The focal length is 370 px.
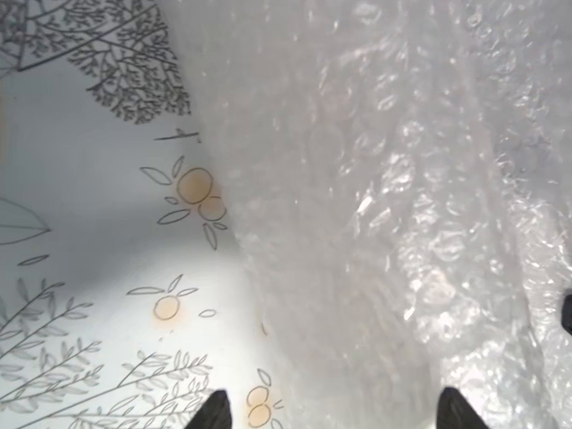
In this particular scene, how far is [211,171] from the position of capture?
0.142 meters

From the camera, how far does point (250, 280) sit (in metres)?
0.152

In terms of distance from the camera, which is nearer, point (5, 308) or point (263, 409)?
point (5, 308)

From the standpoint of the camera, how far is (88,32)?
12.4 centimetres

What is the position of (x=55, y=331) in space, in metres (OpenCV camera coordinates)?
(-0.073, 0.035, 0.132)

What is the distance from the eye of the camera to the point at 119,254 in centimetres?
13.5

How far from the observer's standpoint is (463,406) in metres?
0.082

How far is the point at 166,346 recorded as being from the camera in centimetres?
14.4

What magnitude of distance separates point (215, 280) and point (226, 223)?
2.0 centimetres

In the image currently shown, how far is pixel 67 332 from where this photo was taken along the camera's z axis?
0.133 m

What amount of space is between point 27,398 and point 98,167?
72mm

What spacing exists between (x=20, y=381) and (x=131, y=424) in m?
0.038

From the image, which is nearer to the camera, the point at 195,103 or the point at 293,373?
the point at 195,103

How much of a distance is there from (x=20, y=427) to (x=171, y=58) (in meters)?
0.122

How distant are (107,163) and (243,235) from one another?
0.052 meters

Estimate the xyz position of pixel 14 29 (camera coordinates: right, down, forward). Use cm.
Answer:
(-8.0, -5.2, 11.8)

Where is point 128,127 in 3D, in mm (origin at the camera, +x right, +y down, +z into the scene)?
(-52, -28, 131)

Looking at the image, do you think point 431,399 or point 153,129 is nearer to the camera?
point 153,129

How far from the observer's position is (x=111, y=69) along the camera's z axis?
0.127 meters

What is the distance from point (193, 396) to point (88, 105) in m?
0.104

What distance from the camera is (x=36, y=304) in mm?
129
